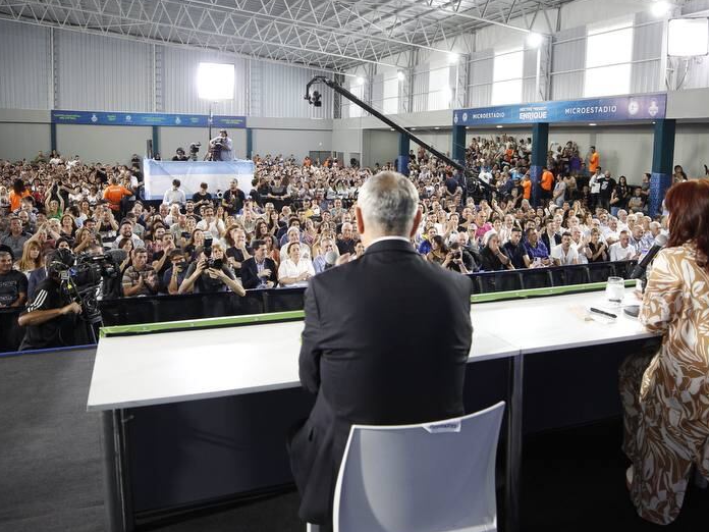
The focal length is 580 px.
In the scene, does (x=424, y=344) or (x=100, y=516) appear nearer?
(x=424, y=344)

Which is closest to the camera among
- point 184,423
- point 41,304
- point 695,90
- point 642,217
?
point 184,423

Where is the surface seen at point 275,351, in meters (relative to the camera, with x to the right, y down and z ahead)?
(-0.31, 0.33, 2.38)

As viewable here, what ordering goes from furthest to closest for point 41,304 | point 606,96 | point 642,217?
point 606,96 > point 642,217 > point 41,304

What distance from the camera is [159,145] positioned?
26555 millimetres

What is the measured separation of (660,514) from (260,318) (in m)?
1.96

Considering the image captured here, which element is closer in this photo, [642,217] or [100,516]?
[100,516]

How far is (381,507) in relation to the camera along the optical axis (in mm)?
1672

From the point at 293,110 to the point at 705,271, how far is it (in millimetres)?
29467

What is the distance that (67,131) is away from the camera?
24824 mm

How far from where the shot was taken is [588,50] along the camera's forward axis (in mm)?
16312

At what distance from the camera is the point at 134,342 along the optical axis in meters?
2.50

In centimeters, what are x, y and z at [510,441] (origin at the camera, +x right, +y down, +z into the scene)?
(65, 71, 244)

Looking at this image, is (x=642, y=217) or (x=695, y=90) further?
(x=695, y=90)

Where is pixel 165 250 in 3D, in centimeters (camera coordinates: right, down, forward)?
(-194, -19, 611)

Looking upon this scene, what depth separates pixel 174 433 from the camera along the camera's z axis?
2.69 metres

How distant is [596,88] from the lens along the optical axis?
1619 cm

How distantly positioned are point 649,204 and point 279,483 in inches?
520

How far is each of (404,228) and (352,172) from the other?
16.9 m

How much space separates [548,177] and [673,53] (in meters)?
5.86

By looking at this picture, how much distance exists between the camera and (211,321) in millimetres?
2741

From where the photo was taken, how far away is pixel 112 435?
197 cm

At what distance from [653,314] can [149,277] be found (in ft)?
15.3
